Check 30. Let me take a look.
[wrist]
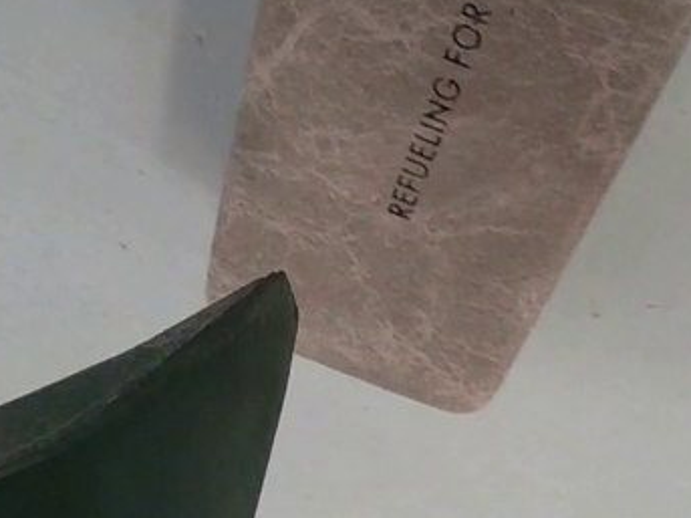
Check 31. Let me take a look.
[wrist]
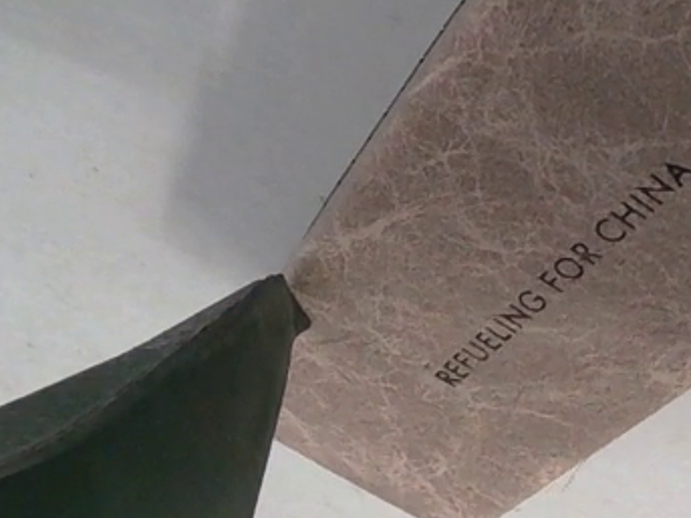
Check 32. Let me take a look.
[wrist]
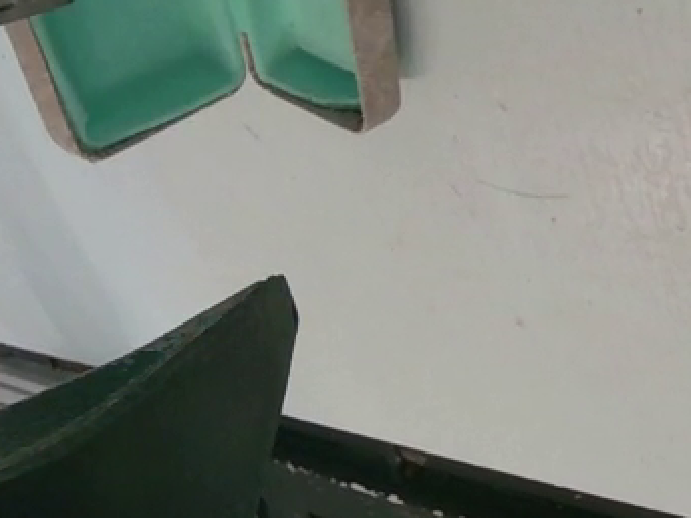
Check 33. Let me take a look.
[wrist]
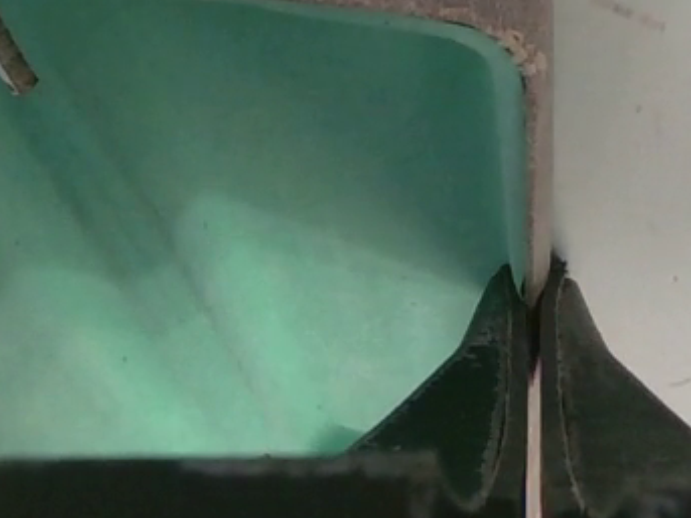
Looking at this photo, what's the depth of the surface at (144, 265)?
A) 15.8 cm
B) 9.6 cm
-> A
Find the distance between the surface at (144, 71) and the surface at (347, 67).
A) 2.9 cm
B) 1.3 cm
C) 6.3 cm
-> A
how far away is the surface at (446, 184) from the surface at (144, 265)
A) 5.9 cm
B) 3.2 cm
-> A
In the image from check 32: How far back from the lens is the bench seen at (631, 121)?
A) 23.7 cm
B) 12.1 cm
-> A
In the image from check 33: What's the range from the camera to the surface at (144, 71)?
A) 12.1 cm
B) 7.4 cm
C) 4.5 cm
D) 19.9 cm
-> A
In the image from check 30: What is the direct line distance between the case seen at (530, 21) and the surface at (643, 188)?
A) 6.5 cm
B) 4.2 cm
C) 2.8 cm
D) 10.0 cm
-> A
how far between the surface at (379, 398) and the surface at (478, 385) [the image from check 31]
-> 2.1 cm.
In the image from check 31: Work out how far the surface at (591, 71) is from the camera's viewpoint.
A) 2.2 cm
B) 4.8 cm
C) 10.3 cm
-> C
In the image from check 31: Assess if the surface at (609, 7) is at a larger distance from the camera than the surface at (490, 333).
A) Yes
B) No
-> B
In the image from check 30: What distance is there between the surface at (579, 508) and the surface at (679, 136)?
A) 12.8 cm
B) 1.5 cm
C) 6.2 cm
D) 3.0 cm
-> A
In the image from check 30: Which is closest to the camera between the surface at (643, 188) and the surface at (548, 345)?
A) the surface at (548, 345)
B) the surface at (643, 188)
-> B
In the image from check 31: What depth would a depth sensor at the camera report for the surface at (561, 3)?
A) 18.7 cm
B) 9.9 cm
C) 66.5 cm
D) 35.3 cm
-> B
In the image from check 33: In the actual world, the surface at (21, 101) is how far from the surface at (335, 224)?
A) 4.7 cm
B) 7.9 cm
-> A
